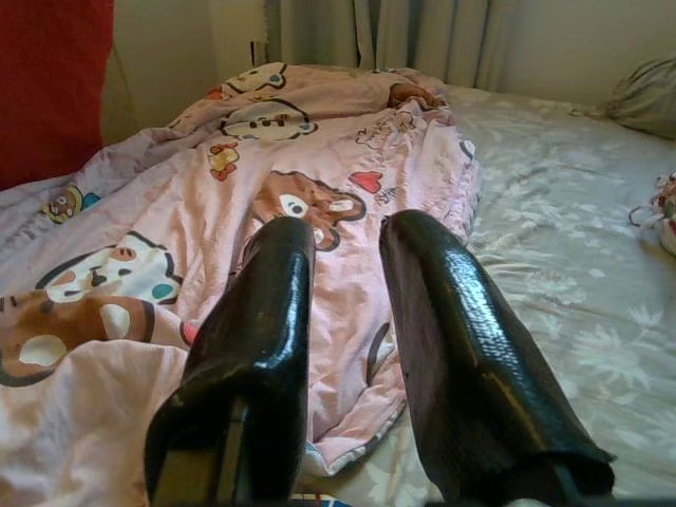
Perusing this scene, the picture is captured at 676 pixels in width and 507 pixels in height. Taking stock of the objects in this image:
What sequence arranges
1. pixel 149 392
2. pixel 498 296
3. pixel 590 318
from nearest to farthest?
pixel 498 296
pixel 149 392
pixel 590 318

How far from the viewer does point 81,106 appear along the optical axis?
2.317 ft

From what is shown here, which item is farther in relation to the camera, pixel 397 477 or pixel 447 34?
pixel 447 34

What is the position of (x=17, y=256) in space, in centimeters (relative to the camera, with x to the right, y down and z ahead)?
(-41.7, 0.8, 55.7)

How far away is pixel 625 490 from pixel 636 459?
0.130 feet

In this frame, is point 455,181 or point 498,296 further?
point 455,181

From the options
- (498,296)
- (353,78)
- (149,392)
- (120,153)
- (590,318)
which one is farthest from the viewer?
(353,78)

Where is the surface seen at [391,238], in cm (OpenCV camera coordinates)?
(1.3, -0.3, 9.3)

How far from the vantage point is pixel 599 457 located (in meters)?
0.06

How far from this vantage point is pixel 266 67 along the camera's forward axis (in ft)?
3.69

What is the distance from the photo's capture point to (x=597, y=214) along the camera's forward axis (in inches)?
29.97

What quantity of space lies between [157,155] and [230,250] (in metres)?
0.33

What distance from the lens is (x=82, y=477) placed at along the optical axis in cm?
36.1

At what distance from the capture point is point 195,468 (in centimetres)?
5.9

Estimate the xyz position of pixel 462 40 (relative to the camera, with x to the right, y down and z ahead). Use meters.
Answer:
(0.376, -0.611, 1.221)

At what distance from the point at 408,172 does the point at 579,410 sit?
1.578 ft

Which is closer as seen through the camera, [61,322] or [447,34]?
[61,322]

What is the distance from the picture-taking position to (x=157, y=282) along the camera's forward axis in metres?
0.55

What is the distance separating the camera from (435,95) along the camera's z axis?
1.06 meters

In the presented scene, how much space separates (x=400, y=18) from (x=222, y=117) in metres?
0.67

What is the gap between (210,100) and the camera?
3.495 feet

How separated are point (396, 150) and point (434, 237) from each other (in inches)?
32.18

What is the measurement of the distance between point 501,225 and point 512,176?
18.6cm
